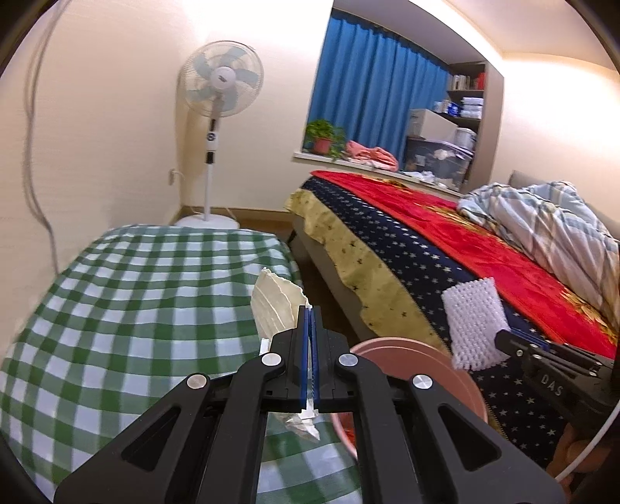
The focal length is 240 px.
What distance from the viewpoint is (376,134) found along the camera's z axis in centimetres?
219.0

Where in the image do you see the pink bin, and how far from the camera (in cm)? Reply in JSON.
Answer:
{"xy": [411, 361], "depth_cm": 35.5}

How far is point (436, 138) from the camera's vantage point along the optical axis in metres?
2.04

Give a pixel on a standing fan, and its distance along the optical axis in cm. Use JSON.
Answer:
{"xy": [212, 133], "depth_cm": 110.9}

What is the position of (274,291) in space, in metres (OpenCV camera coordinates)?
(-0.024, 0.025, 0.154)

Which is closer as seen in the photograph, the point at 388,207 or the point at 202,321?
the point at 202,321

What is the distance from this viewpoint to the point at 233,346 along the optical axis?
27.8cm

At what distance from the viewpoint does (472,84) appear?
180.5 cm

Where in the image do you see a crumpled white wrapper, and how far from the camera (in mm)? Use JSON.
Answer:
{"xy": [277, 306], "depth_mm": 145}

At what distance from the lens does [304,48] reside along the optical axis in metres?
1.16

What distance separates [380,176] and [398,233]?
4.625ft

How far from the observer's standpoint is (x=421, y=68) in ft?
6.34

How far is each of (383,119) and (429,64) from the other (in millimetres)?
1128

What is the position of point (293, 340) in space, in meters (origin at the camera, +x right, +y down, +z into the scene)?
(-0.007, 0.035, 0.093)

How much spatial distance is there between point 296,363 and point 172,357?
9.59 inches

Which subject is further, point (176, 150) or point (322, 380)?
point (176, 150)

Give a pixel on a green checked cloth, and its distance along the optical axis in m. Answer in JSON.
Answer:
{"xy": [128, 302], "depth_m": 0.289}

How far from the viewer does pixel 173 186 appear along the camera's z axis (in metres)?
1.17

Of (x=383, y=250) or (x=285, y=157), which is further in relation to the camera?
(x=285, y=157)

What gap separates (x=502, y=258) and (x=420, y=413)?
1.752 ft

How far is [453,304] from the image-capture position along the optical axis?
0.20 m
